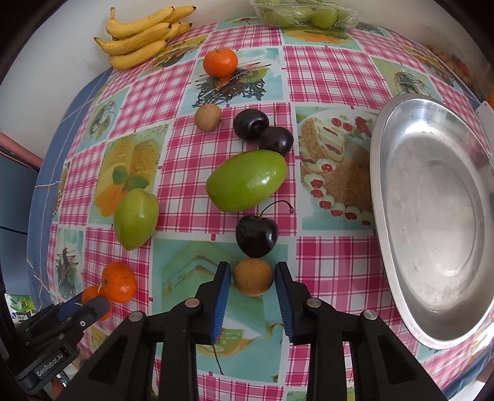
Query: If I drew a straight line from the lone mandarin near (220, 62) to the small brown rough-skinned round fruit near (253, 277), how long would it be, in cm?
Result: 21.1 cm
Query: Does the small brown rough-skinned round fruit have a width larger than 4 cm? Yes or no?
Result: no
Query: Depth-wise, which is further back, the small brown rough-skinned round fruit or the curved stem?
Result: the curved stem
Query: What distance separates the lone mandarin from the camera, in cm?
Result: 15.3 cm
